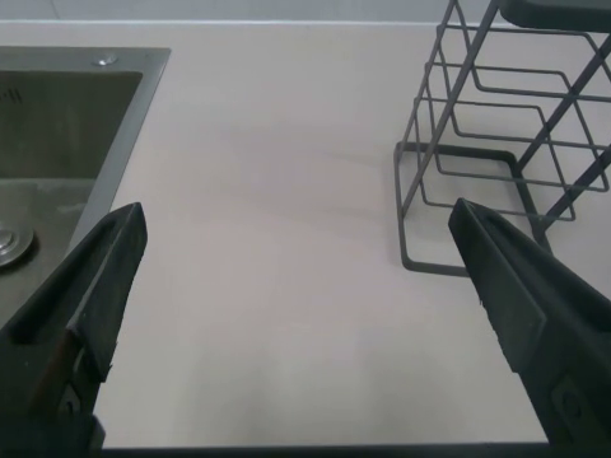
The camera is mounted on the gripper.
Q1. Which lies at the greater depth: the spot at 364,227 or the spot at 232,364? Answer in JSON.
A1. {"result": "spot at 364,227"}

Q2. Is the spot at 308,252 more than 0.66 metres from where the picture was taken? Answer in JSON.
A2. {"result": false}

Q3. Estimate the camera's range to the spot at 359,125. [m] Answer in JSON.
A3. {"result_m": 0.462}

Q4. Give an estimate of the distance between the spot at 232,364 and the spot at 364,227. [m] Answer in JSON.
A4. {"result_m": 0.164}

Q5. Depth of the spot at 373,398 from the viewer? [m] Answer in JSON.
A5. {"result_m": 0.270}

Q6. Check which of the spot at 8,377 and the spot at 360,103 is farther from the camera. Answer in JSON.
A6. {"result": "spot at 360,103"}

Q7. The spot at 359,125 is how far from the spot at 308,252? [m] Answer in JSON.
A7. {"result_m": 0.187}

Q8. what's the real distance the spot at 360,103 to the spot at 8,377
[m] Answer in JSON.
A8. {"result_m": 0.471}

